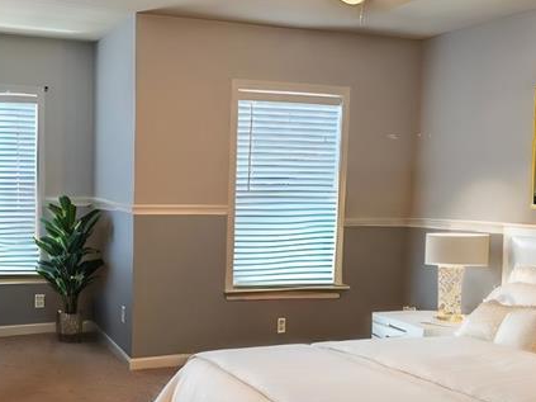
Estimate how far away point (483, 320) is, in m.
3.69
